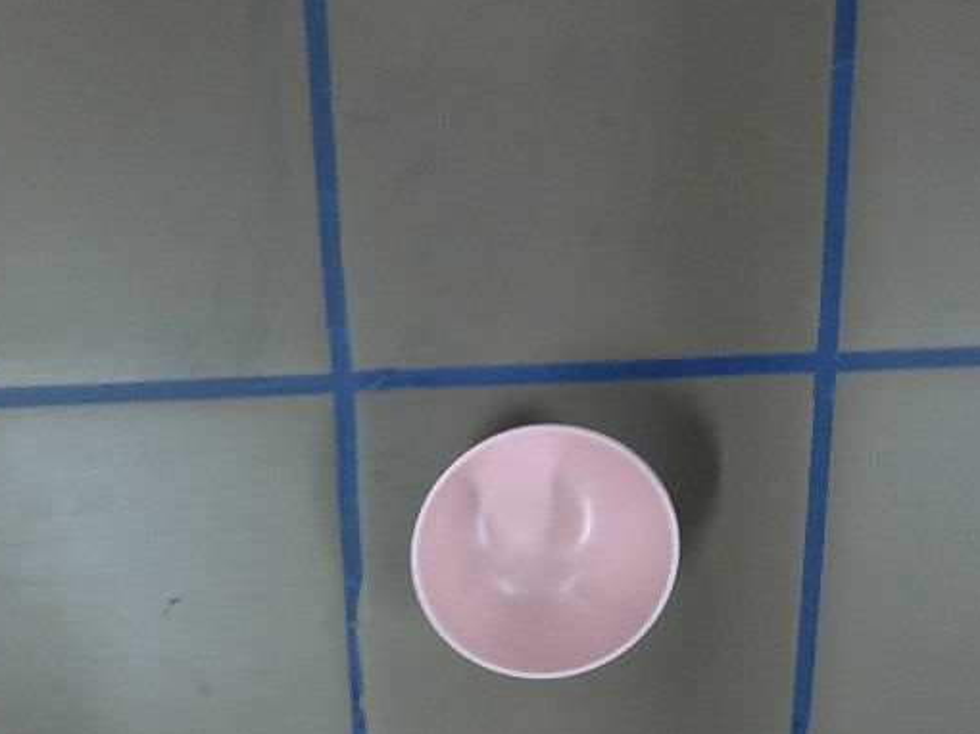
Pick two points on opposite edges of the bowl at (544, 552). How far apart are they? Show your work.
Actual size ≈ 12.1 cm
Edge pixels: (412, 552), (679, 552)
Size in the image = 679 - 412 = 267 px
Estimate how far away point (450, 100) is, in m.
0.40
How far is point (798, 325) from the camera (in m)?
0.43
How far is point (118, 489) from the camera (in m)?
0.44
